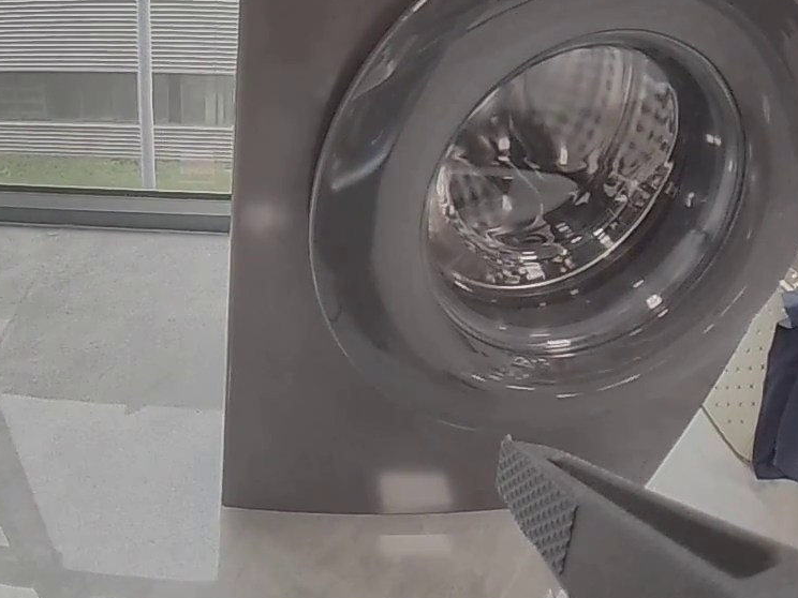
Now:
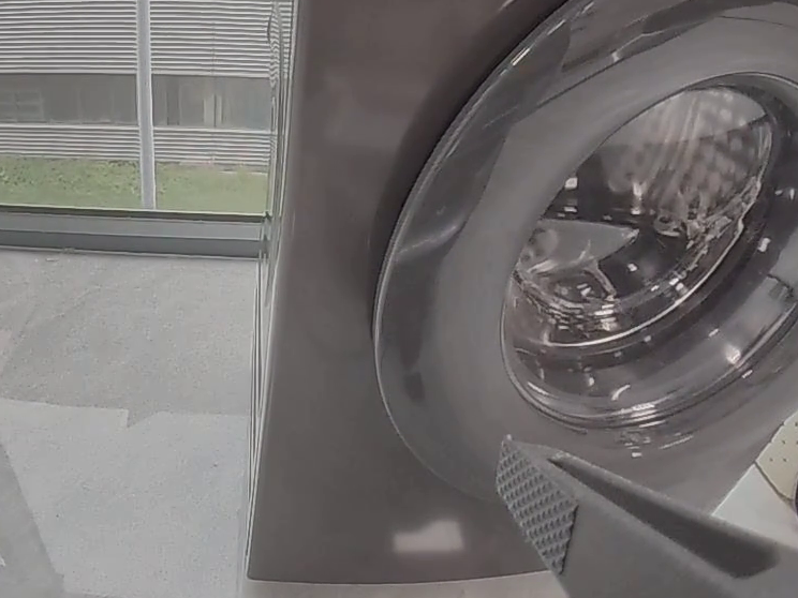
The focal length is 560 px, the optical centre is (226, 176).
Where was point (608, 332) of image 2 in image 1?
[536, 278]
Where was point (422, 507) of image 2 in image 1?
[384, 449]
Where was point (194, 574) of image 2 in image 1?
[173, 504]
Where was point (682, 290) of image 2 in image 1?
[608, 242]
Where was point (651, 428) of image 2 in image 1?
[581, 367]
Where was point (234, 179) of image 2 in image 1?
[223, 159]
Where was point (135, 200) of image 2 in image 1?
[134, 184]
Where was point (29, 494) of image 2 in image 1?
[20, 440]
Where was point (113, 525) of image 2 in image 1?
[102, 465]
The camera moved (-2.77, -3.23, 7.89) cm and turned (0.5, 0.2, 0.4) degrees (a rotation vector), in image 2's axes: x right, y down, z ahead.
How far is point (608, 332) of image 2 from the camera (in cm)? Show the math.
Match in image 1: (536, 278)
Lens distortion: too large to triangulate
Depth ≈ 42.5 cm
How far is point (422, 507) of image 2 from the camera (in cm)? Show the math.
Match in image 1: (384, 449)
Lens distortion: too large to triangulate
Depth ≈ 46.0 cm
